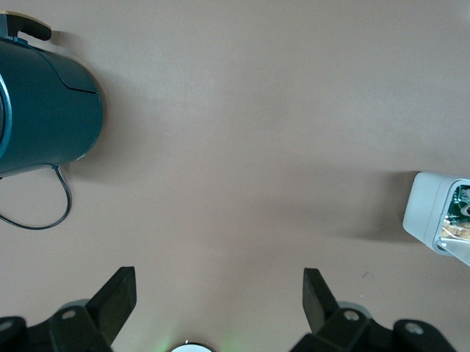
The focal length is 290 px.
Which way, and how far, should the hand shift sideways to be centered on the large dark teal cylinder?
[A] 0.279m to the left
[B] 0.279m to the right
A
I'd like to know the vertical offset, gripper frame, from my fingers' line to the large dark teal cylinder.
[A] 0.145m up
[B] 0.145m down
A
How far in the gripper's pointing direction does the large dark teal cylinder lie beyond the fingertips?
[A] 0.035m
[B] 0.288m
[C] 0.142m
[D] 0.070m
B
